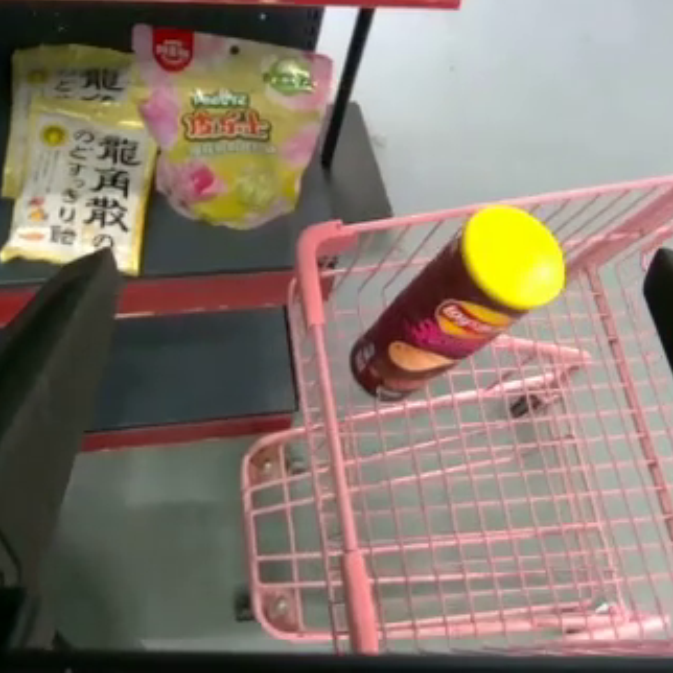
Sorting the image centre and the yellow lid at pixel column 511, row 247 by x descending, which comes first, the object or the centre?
The object.
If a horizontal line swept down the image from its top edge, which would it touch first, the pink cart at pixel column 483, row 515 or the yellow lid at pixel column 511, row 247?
The yellow lid.
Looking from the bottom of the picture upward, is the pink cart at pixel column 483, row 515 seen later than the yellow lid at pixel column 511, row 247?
No.
